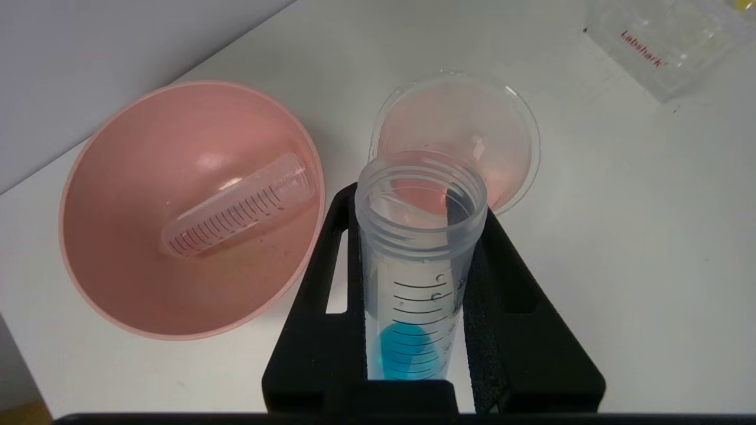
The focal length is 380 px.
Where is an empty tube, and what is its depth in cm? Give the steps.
Position in the image: (235, 206)
Opposite edges: (225, 189), (247, 229)
Size in the image = sqrt((247 - 225)**2 + (229 - 189)**2) = 46 px
True size ~ 2.9 cm
Distance = focal length * true size / size in the image = 380 * 2.9 / 46 = 24.0 cm
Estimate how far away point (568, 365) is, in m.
0.065
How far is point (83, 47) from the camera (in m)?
0.247
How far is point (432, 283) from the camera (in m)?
0.098
